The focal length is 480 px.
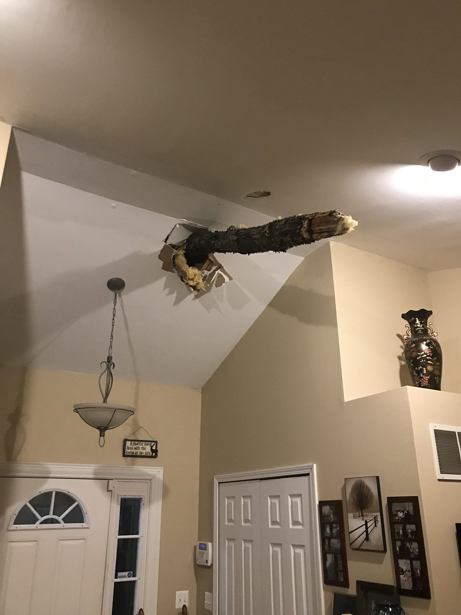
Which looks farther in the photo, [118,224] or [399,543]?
[118,224]

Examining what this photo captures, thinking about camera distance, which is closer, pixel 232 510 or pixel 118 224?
pixel 118 224

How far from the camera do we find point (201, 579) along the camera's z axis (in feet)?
12.9

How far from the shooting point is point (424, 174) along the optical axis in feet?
7.72

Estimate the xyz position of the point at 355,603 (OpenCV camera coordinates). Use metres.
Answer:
(0.67, 1.58, 2.57)

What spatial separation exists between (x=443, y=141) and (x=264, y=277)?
1.77m

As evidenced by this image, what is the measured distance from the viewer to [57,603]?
344 cm

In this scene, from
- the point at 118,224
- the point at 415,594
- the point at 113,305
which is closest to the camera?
the point at 415,594

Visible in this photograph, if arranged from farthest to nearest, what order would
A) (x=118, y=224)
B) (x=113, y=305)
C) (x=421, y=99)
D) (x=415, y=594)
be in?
(x=113, y=305)
(x=118, y=224)
(x=415, y=594)
(x=421, y=99)

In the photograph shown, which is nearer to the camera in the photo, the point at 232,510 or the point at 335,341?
the point at 335,341

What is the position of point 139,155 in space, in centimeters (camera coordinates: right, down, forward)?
(-44, -74, 236)

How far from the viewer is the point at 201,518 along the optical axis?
4148mm

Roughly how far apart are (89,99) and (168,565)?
3536 mm

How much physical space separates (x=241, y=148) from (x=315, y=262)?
140 cm

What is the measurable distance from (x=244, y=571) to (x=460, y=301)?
247 centimetres

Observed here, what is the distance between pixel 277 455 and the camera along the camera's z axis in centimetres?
344

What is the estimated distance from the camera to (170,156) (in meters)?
2.35

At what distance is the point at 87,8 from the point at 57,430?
10.0 feet

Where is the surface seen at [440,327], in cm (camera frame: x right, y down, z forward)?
(151, 15, 347)

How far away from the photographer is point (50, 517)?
3607 millimetres

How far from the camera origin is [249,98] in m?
1.91

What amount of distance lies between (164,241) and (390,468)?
1.92 meters

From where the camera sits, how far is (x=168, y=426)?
169 inches
